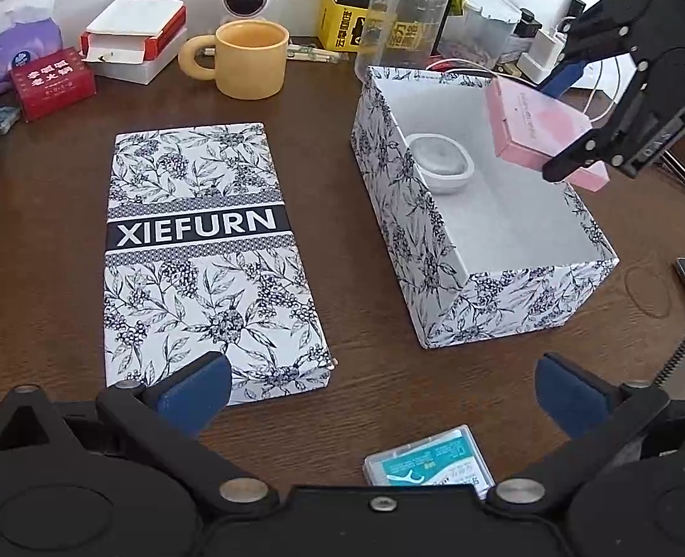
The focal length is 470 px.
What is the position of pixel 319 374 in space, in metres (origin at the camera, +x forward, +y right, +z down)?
(0.330, -0.017, 0.068)

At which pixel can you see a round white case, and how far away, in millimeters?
[442,156], 500 millimeters

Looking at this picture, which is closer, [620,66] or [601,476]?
[601,476]

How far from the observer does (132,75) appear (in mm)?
539

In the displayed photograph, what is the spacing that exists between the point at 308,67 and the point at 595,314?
504 mm

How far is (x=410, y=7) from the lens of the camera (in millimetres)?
537

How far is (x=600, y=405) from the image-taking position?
0.310 ft

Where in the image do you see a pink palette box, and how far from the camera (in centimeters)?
[535, 124], 29.7 centimeters

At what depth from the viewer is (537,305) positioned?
0.37 m

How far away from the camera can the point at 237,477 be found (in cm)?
6.6

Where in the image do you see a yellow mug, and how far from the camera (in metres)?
(248,58), 0.511 metres

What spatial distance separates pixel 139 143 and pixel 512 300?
37.3 cm

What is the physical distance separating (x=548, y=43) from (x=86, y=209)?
0.75 meters

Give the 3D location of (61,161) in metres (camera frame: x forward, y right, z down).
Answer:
(0.443, -0.313, -0.121)

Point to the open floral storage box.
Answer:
[497, 295]

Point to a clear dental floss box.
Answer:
(431,465)

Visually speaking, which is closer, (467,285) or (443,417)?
(467,285)

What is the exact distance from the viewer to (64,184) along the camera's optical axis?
0.43m

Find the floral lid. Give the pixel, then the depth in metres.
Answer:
(210, 260), 0.358 metres

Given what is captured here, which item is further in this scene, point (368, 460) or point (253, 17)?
point (253, 17)

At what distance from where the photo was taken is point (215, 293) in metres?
0.34

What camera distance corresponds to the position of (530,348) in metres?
0.40

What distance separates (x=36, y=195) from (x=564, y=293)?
0.51 meters
